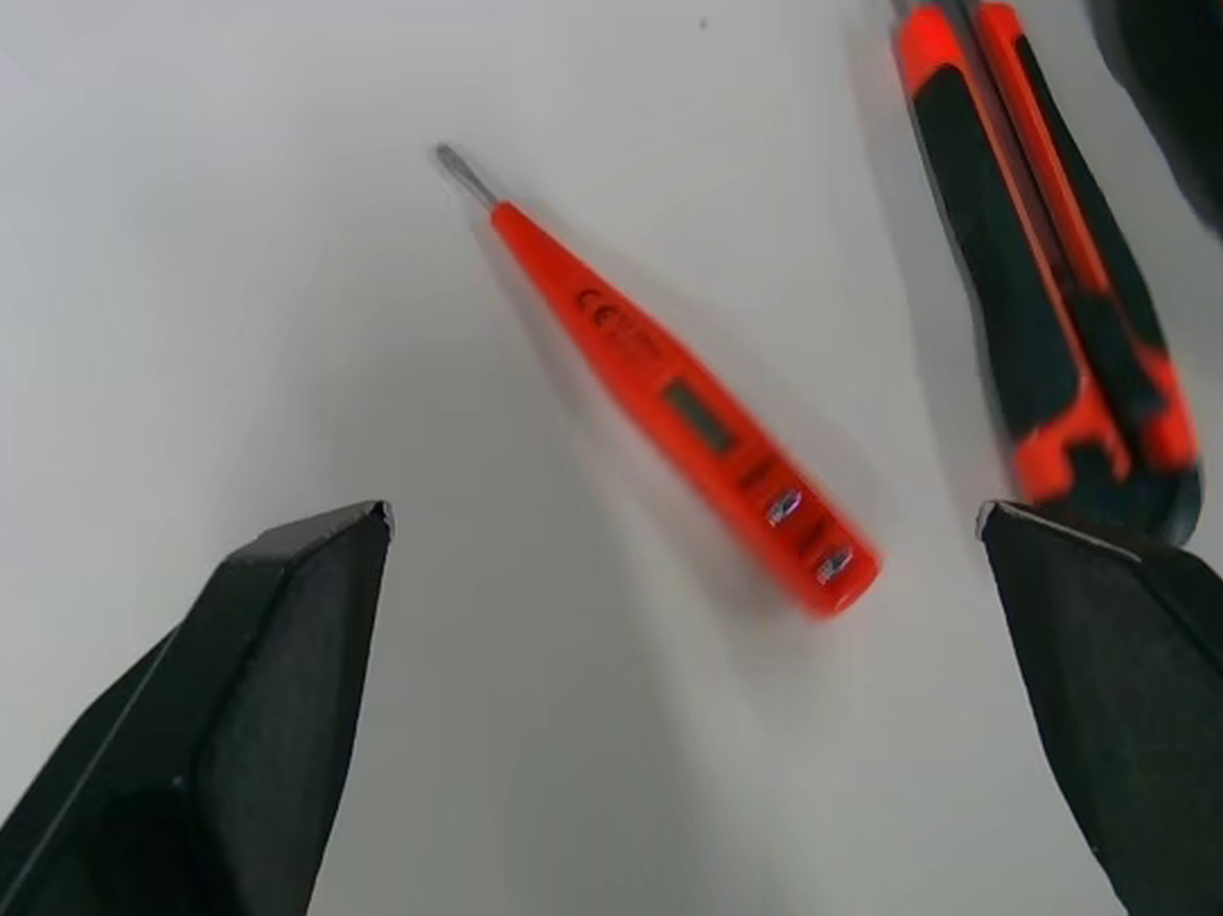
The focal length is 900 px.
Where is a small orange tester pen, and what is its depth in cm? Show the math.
Location: (750, 483)
Opposite edges: (439, 147), (857, 599)
Apparent size = √((857 - 439)² + (599 - 147)²) = 616 px
Real size ≈ 11.7 cm
Distance from the camera = focal length × real size / apparent size = 900 × 11.7 / 616 = 17.1 cm
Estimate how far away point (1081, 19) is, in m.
0.202
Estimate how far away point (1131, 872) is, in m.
0.076
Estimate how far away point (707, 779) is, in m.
0.160
